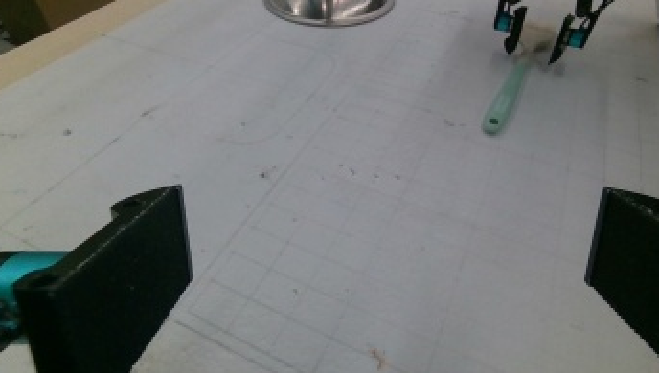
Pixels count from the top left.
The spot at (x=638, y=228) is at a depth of 0.07 metres.
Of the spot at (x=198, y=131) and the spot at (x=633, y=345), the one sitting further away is the spot at (x=198, y=131).
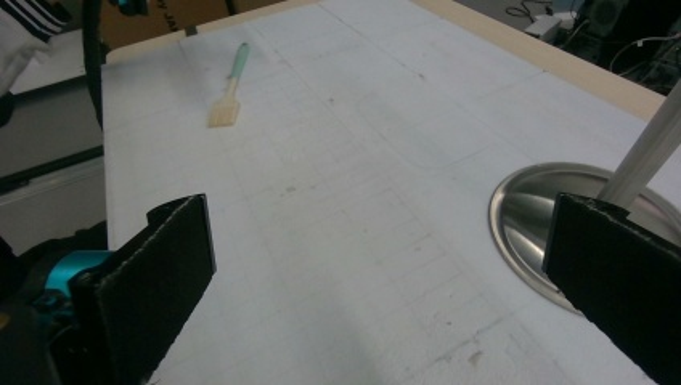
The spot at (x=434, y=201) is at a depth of 0.30 metres.
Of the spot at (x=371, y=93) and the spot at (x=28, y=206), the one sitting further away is the spot at (x=28, y=206).
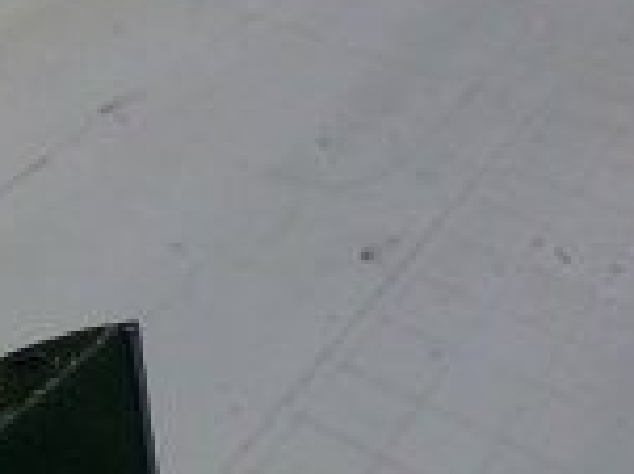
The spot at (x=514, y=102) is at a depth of 0.33 metres.
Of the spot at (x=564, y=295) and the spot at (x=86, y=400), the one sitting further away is the spot at (x=564, y=295).
